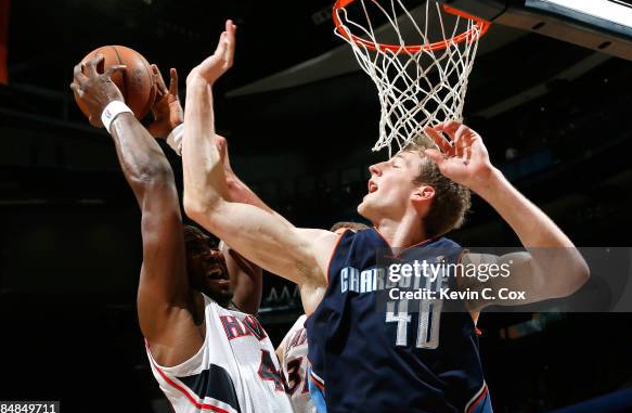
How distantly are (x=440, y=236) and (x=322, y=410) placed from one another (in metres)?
0.65

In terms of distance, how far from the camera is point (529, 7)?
7.93 feet

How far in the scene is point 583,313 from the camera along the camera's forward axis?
8.11 meters

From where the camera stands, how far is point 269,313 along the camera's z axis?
902 centimetres

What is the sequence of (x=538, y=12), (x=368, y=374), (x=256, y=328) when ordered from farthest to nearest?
(x=256, y=328) > (x=538, y=12) > (x=368, y=374)

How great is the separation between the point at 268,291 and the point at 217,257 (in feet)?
21.9

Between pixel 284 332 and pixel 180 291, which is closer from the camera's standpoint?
pixel 180 291

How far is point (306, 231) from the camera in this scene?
2.18 meters

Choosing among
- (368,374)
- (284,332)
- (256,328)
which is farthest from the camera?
(284,332)

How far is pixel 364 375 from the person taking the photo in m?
1.91

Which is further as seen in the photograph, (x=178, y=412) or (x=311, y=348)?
(x=178, y=412)

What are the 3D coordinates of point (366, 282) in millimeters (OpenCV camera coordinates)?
(141, 210, 2017)

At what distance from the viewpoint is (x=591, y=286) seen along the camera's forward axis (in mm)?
7661

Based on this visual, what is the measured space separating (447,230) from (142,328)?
1.15 meters

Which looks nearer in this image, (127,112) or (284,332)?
(127,112)

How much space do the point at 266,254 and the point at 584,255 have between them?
23.7 ft

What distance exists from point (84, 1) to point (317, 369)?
25.4 feet

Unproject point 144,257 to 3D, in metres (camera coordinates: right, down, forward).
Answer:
(-0.59, 0.18, 2.53)

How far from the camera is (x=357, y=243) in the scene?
212cm

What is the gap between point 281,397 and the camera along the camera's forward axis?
276 centimetres

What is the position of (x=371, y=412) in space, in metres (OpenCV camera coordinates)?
(0.14, 0.53, 1.86)

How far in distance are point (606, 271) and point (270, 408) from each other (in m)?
6.01

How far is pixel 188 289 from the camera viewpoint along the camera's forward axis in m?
2.66
